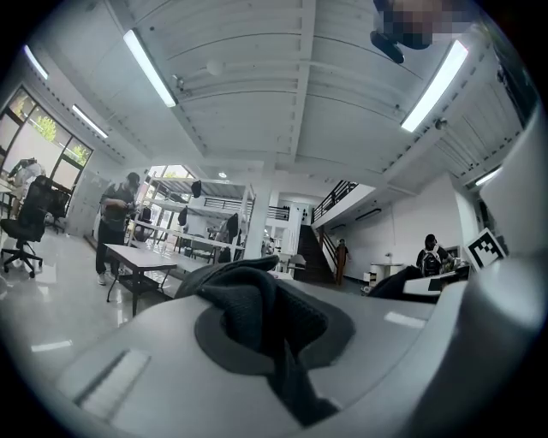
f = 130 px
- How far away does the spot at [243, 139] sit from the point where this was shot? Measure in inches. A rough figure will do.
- 86 in
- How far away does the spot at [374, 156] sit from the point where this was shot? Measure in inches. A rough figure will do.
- 76 in
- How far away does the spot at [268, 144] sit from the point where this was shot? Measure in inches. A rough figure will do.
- 88 in
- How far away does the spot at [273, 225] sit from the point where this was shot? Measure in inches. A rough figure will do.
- 323 in
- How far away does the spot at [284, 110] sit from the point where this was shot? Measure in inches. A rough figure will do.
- 61 in
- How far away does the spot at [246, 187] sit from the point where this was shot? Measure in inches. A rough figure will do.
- 66 in
